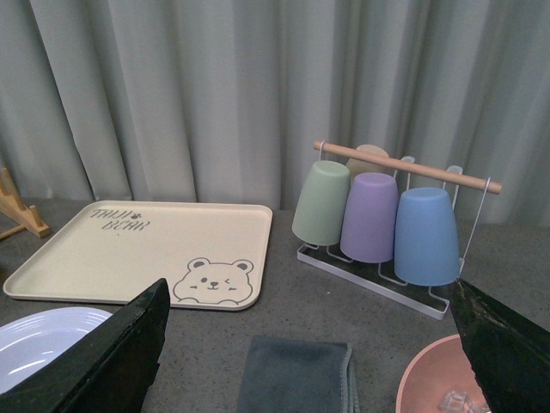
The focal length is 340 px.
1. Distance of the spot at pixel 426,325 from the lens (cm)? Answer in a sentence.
The spot at pixel 426,325 is at a depth of 44 centimeters.
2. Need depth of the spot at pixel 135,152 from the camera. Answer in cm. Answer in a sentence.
The depth of the spot at pixel 135,152 is 67 centimeters.
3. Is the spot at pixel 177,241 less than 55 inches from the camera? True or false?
True.
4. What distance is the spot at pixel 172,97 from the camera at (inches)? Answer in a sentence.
The z-distance from the camera to the spot at pixel 172,97 is 23 inches.
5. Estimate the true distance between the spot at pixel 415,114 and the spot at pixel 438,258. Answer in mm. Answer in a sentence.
The spot at pixel 438,258 lies at a distance from the spot at pixel 415,114 of about 339 millimeters.
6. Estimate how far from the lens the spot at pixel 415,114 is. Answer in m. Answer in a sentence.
The camera is separated from the spot at pixel 415,114 by 0.63 meters.
